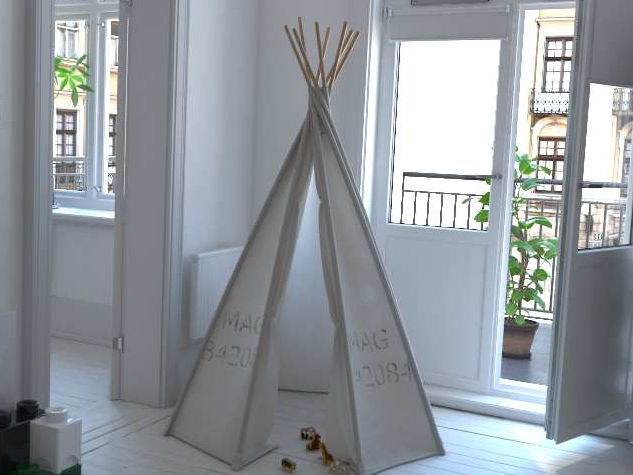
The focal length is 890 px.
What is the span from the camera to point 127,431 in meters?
3.60

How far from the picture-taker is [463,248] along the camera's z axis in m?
4.26

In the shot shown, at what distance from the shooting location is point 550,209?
25972 millimetres

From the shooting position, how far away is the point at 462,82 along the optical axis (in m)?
4.21

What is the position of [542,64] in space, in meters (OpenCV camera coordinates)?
(6.42, -4.94, 25.82)

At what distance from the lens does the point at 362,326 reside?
139 inches

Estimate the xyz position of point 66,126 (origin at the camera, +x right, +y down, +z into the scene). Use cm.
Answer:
(-158, -70, 552)

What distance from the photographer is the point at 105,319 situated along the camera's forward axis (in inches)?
198

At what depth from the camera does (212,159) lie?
4.20 meters

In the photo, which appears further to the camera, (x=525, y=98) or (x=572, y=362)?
(x=525, y=98)

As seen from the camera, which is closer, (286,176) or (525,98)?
(286,176)

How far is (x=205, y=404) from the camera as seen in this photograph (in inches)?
140

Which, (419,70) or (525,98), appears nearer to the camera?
(419,70)

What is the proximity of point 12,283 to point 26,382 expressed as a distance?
1.21 feet

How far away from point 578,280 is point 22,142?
85.6 inches

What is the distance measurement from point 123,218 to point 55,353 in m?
1.23

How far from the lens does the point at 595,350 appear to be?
372 centimetres

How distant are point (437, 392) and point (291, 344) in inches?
28.6

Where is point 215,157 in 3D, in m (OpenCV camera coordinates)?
(-0.48, -0.38, 4.22)

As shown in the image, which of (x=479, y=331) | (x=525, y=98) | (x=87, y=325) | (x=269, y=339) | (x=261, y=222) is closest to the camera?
(x=269, y=339)

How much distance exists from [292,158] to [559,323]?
4.09 ft

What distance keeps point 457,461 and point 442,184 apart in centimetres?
137

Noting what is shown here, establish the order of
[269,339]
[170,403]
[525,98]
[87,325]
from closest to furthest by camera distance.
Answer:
[269,339], [170,403], [87,325], [525,98]
